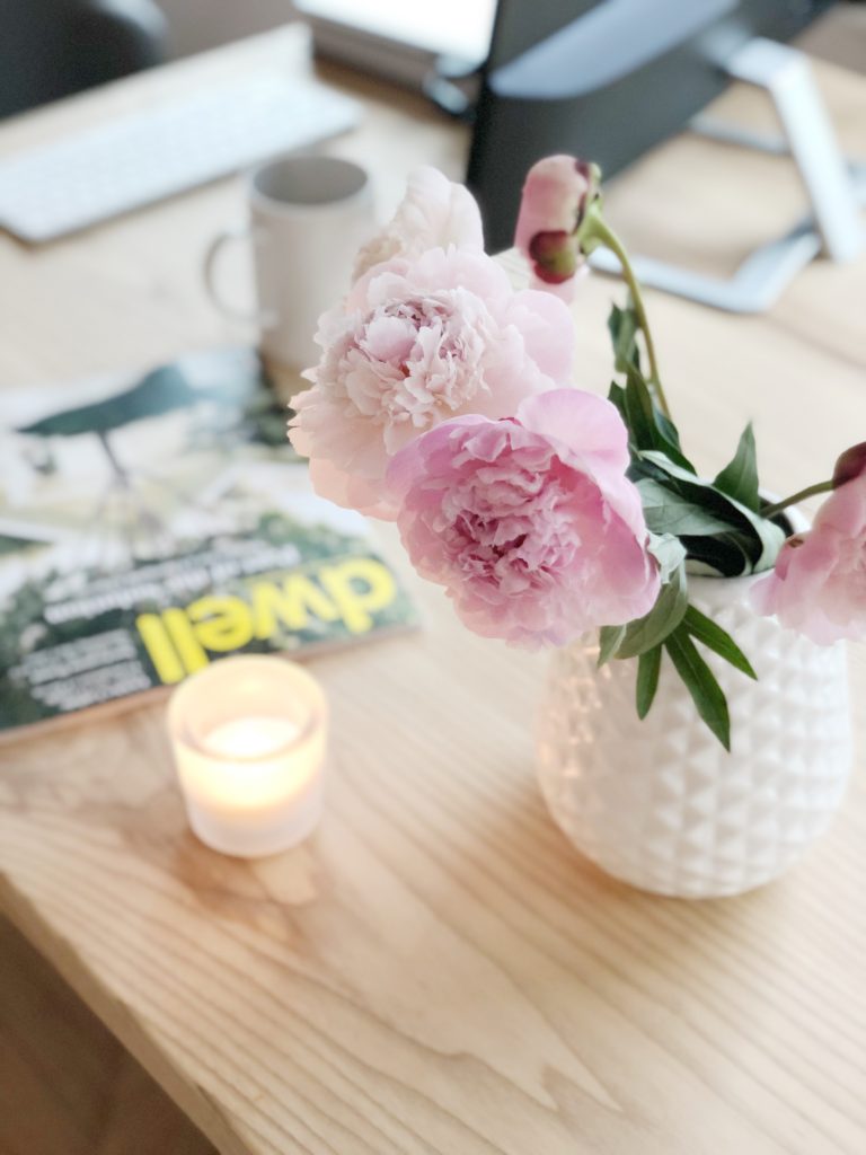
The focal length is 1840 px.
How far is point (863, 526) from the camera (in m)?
0.582
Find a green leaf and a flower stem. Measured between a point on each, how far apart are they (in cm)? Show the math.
Green leaf: at (723, 510), depth ≈ 67.1 cm
Flower stem: at (634, 288), depth ≈ 68.8 cm
Offset across the image ≈ 8.9 cm
Depth offset = 68.8 - 67.1 = 1.7 cm
Distance = √(offset across the image² + depth offset²) = √(8.9² + 1.7²) = 9.1 cm
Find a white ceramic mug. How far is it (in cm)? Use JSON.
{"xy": [297, 248], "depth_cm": 106.7}
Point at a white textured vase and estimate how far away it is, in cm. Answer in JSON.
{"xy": [686, 769], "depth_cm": 72.6}
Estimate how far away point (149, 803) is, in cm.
83.2
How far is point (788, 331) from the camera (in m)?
1.138
